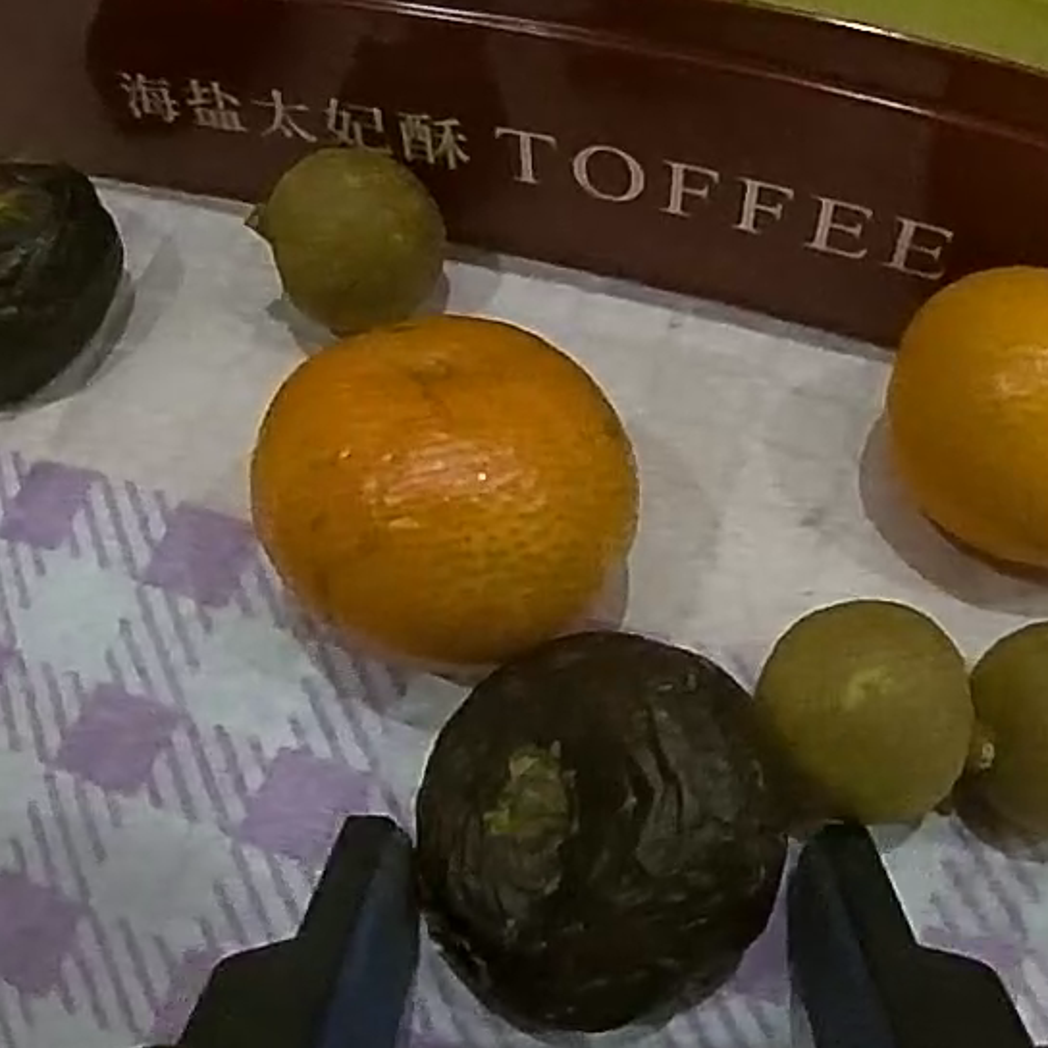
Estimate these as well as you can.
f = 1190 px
width of the dark wrinkled fruit near (596, 796)? -> 3.5 cm.
